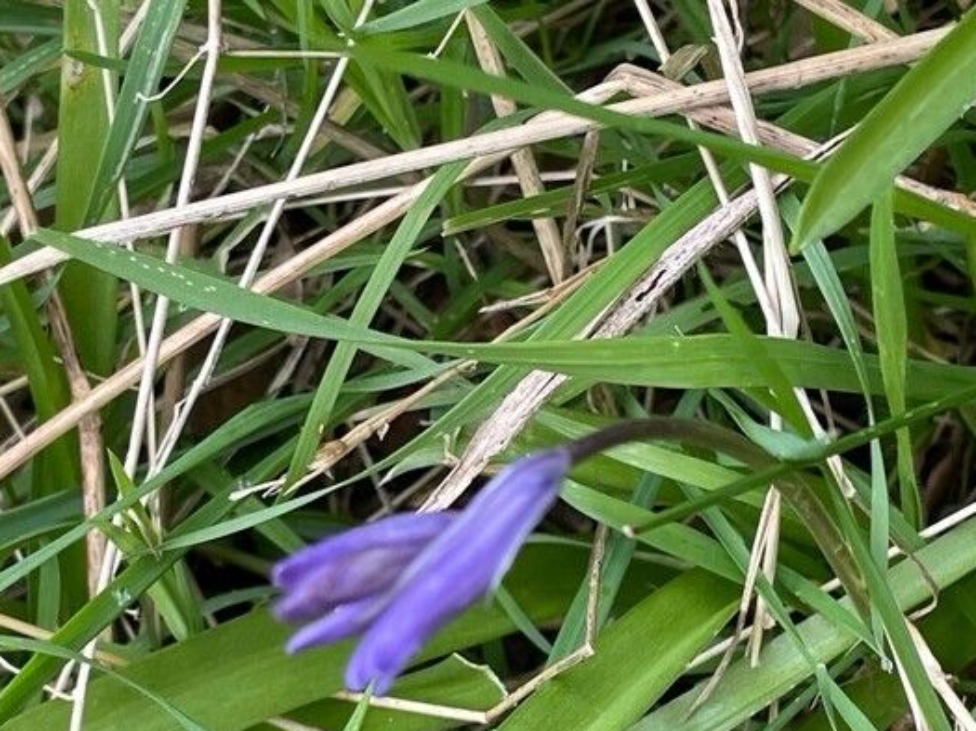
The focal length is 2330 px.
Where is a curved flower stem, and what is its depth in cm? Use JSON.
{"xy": [748, 458], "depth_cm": 14.6}
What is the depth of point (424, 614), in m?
0.119
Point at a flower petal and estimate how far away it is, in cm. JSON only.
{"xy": [458, 566], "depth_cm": 11.9}
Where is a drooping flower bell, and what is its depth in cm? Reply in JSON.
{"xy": [411, 570], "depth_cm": 12.2}
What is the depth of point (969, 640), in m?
0.186
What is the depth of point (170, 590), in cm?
19.7
